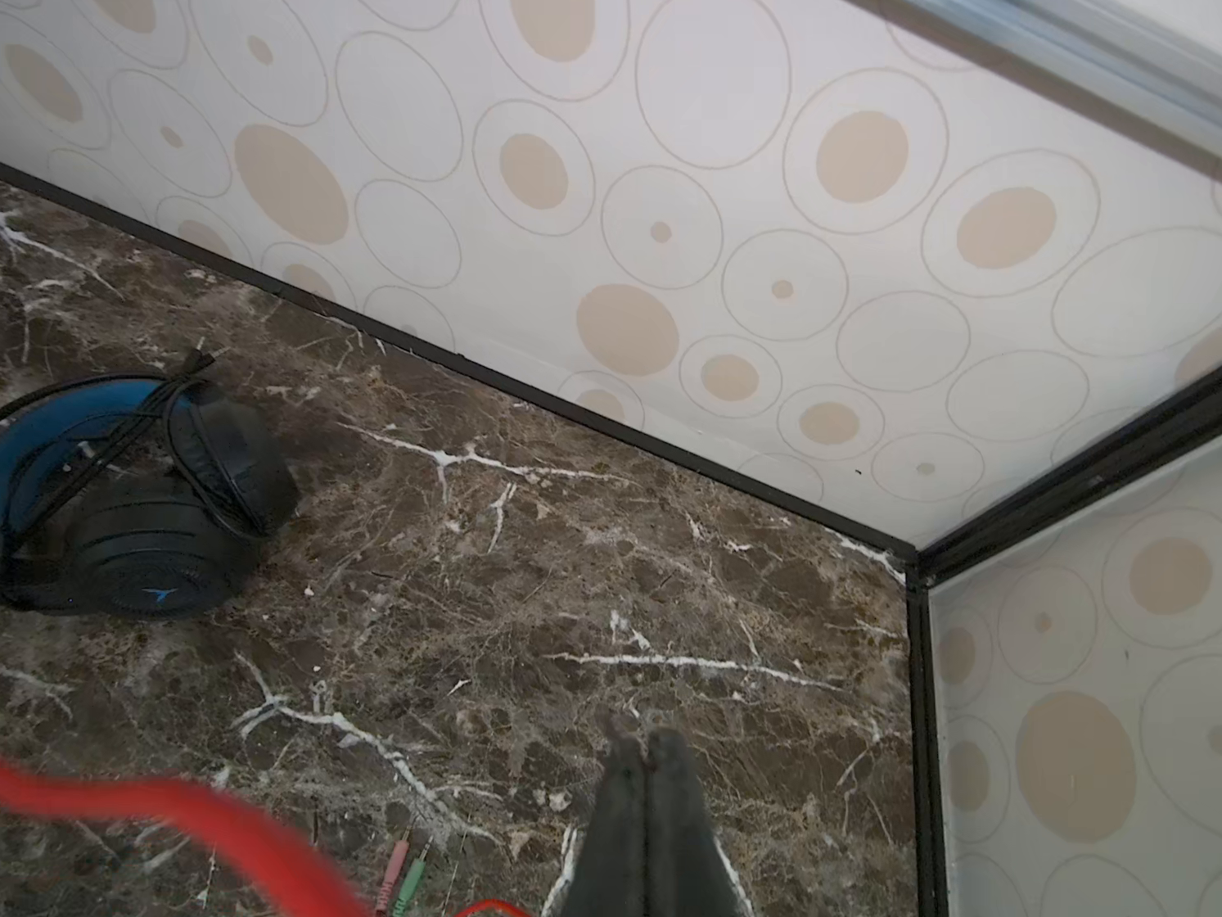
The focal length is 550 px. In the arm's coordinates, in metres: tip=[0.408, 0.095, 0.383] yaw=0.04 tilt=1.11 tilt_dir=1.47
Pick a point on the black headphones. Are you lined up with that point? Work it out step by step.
Black headphones: at (155, 550)
Where the gripper would land, going straight down: (496, 845)
Offset right in the image: about -0.231 m
Offset up in the image: about 0.135 m
Image right, in the arm's axes = (cos(yaw), sin(yaw)) = (cos(0.04), sin(0.04)) = (0.999, 0.040)
Image up, in the arm's axes = (-sin(yaw), cos(yaw)) = (-0.040, 0.999)
Move = offset right * image right + offset up * image up = -0.231 * (0.999, 0.040) + 0.135 * (-0.040, 0.999) = (-0.236, 0.126) m
Goal = tip + move = (0.408, 0.095) + (-0.236, 0.126) = (0.172, 0.221) m
Length of the move = sqrt((-0.236)^2 + 0.126^2) = 0.268 m
Lined up (within 0.02 m)? 0.268 >= 0.02, so no
